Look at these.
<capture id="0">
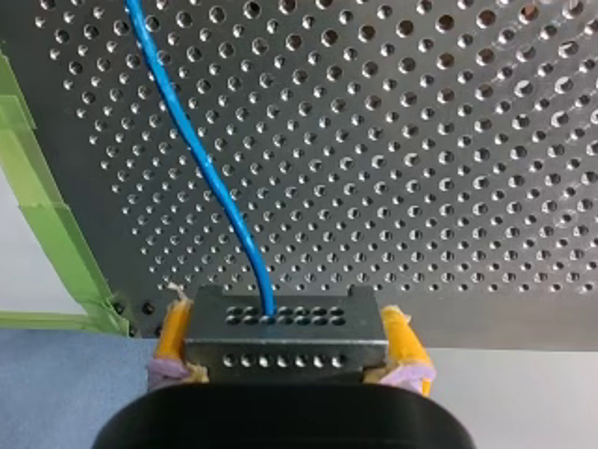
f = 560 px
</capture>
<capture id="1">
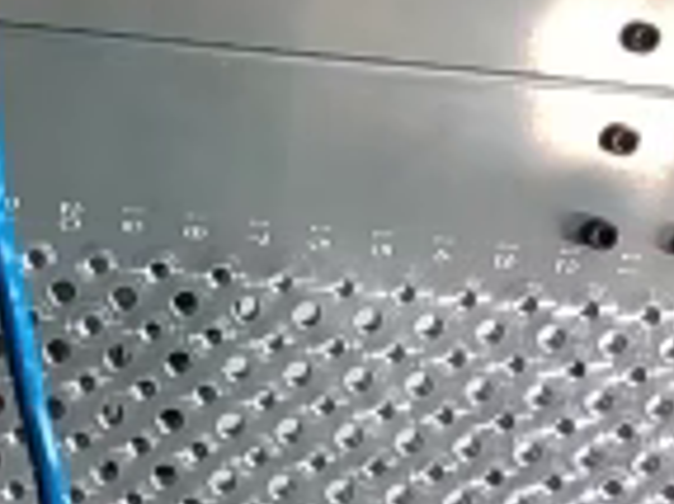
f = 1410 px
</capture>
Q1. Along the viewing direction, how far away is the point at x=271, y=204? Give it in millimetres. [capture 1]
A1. 455 mm

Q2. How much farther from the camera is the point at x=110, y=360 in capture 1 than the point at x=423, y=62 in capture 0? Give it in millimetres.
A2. 149 mm

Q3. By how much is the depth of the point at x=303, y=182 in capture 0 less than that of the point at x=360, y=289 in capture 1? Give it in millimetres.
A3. 93 mm

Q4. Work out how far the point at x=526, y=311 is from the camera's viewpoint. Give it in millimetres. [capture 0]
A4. 411 mm

